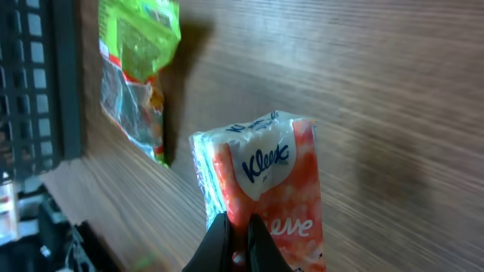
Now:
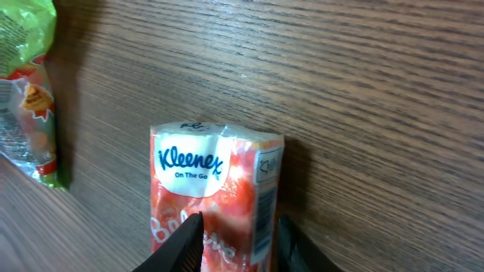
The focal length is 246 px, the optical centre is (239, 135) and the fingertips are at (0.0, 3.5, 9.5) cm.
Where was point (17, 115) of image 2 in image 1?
[146, 109]
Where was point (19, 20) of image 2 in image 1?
[156, 43]
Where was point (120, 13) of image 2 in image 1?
[224, 35]
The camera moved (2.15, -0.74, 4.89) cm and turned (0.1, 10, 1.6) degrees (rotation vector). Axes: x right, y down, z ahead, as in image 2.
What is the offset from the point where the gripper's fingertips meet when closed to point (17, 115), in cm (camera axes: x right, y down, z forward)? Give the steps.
In image 1: (146, 109)
Lens distortion: small
Corrected for the turn = (146, 109) rotated by (-0.1, -10, -1.6) degrees = (92, 111)
Disparity in x = 92 - 17 = 75 px
Pixels from centre = 92 - 239 = -147 px
Depth = (focal length × move right - pixels from centre × move ahead) / disparity = (246 × 2.15 - (-147) × 4.89) / 75 = (528.9 - (-718.83)) / 75 = 1247.73 / 75 = 16.6 cm
Right of the camera ≈ -15.2 cm
Down from the camera ≈ -1.4 cm
From the fingertips = (right, down, depth) - fingertips = (-15.2, -1.4, 16.6) - (0.0, 3.5, 9.5) = (-15.2, -4.9, 7.1) cm
Between the fingers? no
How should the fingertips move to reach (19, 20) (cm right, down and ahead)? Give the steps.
In image 1: (156, 43)
Lens distortion: small
Corrected for the turn = (156, 43) rotated by (-0.1, -10, -1.6) degrees = (102, 39)
Disparity in x = 102 - 19 = 83 px
Pixels from centre = 102 - 239 = -137 px
Depth = (focal length × move right - pixels from centre × move ahead) / disparity = (246 × 2.15 - (-137) × 4.89) / 83 = (528.9 - (-669.93)) / 83 = 1198.83 / 83 = 14.4 cm
Right of the camera = (x - centre x) × depth / focal length = (19 - 239) × 14.4 / 246 = -12.9 cm
Down from the camera = (y - centre y) × depth / focal length = (20 - 135) × 14.4 / 246 = -6.7 cm
From the fingertips = (right, down, depth) - fingertips = (-12.9, -6.7, 14.4) - (0.0, 3.5, 9.5) = (-12.9, -10.2, 4.9) cm
Between the fingers? no
